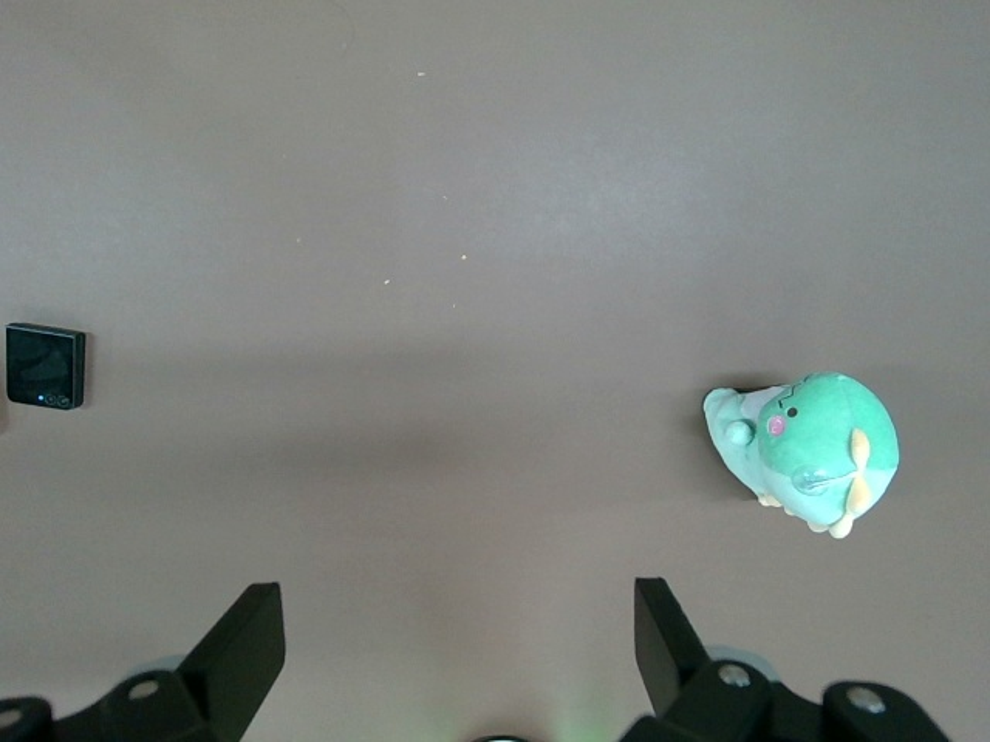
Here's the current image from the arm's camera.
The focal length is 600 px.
<question>The plush toy seen at <809, 444> sits on which side of the fingers, left or right? Reply in plain English.</question>
<answer>right</answer>
<question>remaining gripper advance to the plush toy seen at <809, 444>, in inches? Reply in plain English.</question>
<answer>11.6 in in the pointing direction.</answer>
